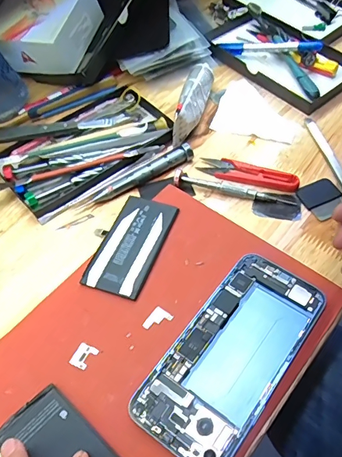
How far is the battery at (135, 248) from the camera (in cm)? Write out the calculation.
Opposite edges: (152, 200), (106, 292)
Actual size across the line of sight ≈ 9.0 cm
Size in pixels = √((152 − 106)² + (292 − 200)²) = 103 px
Focal length ≈ 410 px
Distance from the camera = focal length × actual size / size in pixels = 410 × 9.0 / 103 = 35.8 cm
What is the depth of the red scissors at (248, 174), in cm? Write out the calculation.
Opposite edges: (197, 168), (298, 188)
Actual size across the line of sight ≈ 10.3 cm
Size in pixels = √((298 − 197)² + (188 − 168)²) = 103 px
Distance from the camera = focal length × actual size / size in pixels = 410 × 10.3 / 103 = 41.0 cm
